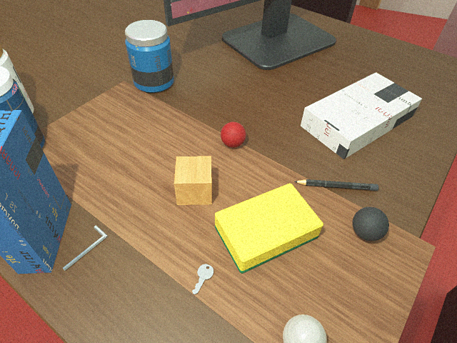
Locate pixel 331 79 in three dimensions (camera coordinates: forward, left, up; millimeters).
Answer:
(688, -204, 182)

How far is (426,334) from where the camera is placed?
1.122 metres

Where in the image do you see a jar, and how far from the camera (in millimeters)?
[149, 56], 580 millimeters

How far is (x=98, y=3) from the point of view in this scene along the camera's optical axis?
0.889 metres

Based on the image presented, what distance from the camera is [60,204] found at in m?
0.435

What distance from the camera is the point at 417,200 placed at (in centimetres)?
49.2

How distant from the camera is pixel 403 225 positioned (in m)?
0.464

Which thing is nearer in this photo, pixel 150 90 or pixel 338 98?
pixel 338 98

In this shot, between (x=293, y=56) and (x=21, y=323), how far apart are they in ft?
3.756

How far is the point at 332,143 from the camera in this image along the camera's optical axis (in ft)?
1.794

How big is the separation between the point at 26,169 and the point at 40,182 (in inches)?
1.29

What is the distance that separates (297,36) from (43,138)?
0.562m

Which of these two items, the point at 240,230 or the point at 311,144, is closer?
the point at 240,230

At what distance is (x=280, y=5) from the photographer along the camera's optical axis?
729mm

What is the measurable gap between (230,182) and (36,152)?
9.82 inches

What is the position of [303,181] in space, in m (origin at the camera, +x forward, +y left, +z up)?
(0.498, -0.108, -0.015)

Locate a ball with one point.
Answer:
(370, 224)

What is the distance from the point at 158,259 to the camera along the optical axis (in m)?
0.421

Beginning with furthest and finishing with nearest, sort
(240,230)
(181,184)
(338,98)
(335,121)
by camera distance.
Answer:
(338,98), (335,121), (181,184), (240,230)
